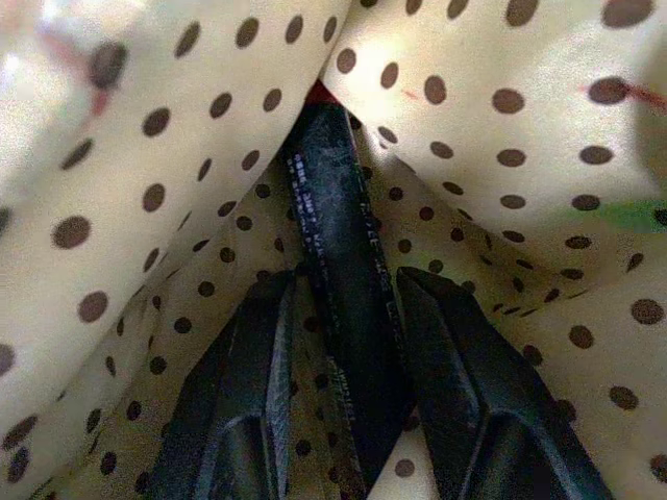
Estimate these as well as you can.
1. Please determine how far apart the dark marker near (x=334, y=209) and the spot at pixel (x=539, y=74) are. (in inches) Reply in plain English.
Just about 1.9 inches.
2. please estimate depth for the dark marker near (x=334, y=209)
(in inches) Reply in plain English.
The depth is 3.8 inches.
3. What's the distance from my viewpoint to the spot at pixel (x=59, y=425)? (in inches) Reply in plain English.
It's about 2.8 inches away.
